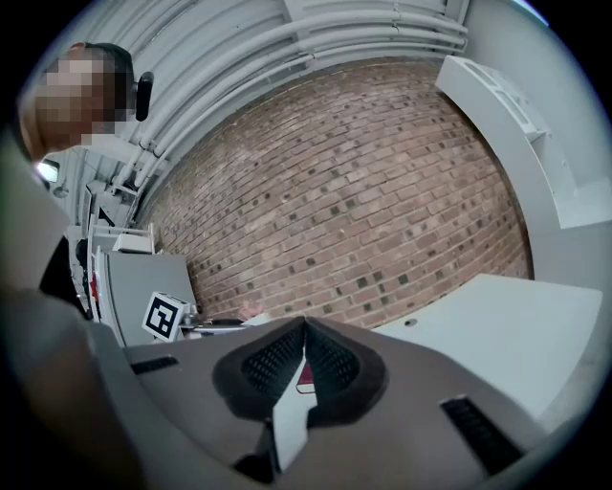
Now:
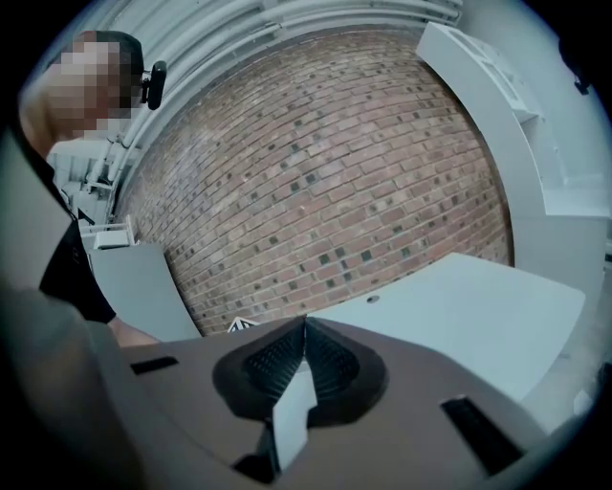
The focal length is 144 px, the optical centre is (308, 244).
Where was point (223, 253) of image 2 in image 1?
[254, 271]
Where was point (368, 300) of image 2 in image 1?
[406, 324]
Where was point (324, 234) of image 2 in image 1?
[363, 258]
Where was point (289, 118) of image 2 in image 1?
[328, 145]
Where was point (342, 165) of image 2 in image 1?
[380, 192]
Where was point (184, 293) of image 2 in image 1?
[203, 309]
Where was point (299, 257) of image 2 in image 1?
[337, 280]
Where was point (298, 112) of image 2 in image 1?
[337, 140]
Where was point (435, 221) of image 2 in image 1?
[464, 244]
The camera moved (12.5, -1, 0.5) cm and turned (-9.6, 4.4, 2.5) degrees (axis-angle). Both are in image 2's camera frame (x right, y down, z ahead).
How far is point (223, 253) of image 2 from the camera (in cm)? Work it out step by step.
In image 1: (254, 271)
Lens distortion: too large to triangulate
Estimated depth: about 72.1 cm
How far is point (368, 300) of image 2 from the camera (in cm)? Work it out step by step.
In image 1: (406, 324)
Lens distortion: too large to triangulate
Estimated depth: about 56.3 cm
